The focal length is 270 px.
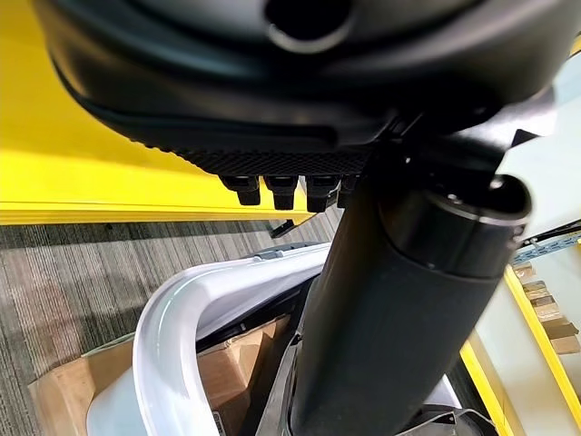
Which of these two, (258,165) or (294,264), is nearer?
(258,165)

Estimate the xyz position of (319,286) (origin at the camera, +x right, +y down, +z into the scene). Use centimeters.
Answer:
(0.4, 1.7, 8.1)

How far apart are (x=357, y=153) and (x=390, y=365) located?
0.06 m

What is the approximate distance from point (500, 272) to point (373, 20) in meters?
0.06

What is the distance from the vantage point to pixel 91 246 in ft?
1.83

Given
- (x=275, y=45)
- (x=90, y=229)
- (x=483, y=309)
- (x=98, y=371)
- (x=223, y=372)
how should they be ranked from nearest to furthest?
1. (x=275, y=45)
2. (x=483, y=309)
3. (x=223, y=372)
4. (x=98, y=371)
5. (x=90, y=229)

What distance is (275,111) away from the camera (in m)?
0.06

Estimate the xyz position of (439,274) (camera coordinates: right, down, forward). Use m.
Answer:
(0.029, 0.010, 0.060)

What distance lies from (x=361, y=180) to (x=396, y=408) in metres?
0.07

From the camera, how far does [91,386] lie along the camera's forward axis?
36.8 centimetres

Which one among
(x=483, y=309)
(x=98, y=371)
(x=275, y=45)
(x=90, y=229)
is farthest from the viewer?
(x=90, y=229)

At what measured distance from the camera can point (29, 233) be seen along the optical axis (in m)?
0.49

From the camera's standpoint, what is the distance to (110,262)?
0.57 m

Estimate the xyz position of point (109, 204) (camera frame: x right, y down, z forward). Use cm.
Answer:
(-29.9, -3.9, 41.5)

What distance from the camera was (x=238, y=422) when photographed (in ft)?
0.83

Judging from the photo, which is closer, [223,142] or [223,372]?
[223,142]

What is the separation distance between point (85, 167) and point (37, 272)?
233 mm

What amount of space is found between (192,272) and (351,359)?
0.582 feet

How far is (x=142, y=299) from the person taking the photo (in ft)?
1.93

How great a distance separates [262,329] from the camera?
0.30 m

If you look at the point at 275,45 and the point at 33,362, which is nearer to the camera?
the point at 275,45

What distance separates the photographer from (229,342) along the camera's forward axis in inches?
11.27
